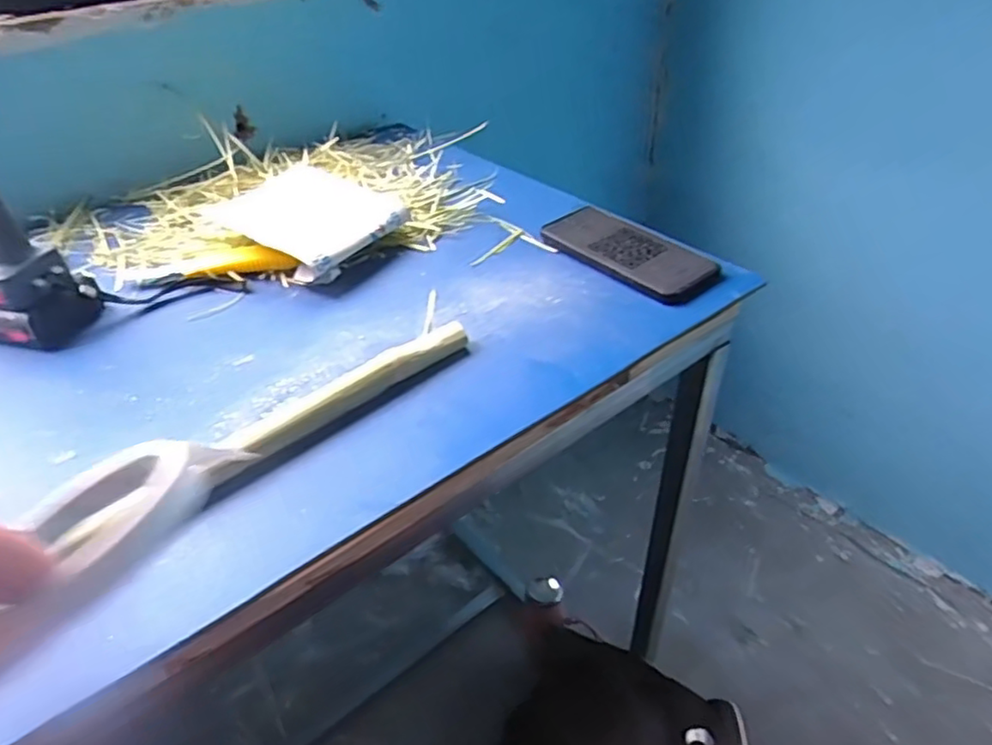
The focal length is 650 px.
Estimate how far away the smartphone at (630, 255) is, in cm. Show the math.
Opposite edges: (554, 220), (705, 289)
Real size across the line of sight ≈ 15.8 cm
Size in the image = √((705 - 554)² + (289 - 220)²) = 166 px
Distance from the camera = focal length · real size / size in the image = 650 · 15.8 / 166 = 61.9 cm
